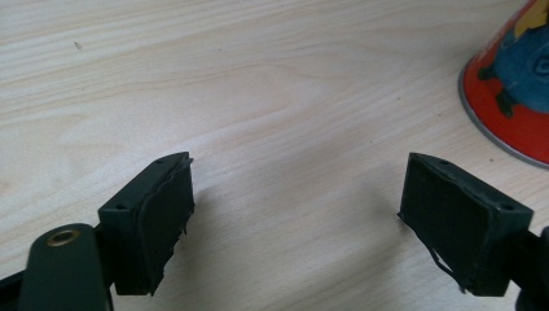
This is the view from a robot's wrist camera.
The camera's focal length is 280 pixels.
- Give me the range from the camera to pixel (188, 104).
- 12.5 centimetres
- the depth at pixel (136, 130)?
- 11.8 centimetres
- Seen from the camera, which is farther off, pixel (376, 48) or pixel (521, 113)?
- pixel (376, 48)
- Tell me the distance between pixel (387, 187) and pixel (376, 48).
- 7.7 centimetres
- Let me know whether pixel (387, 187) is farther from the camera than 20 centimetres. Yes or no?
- no
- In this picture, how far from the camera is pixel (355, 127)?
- 12.2 centimetres
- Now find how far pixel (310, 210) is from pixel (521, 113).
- 8.9 centimetres
